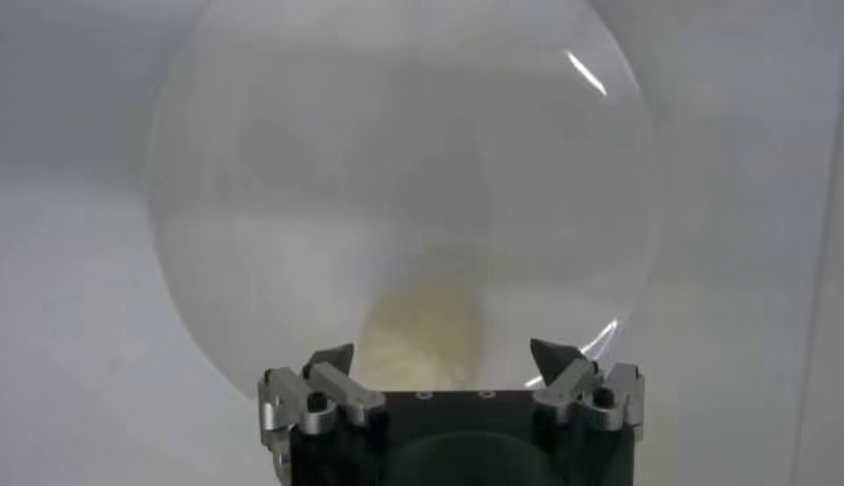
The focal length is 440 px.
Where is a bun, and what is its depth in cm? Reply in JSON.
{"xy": [422, 329], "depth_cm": 28.9}
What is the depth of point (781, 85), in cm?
31.1
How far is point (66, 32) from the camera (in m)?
0.246
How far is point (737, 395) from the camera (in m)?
0.333
